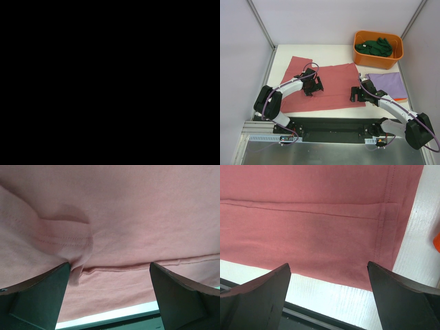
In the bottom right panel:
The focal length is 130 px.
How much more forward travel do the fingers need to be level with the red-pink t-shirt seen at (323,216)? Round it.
About 0.07 m
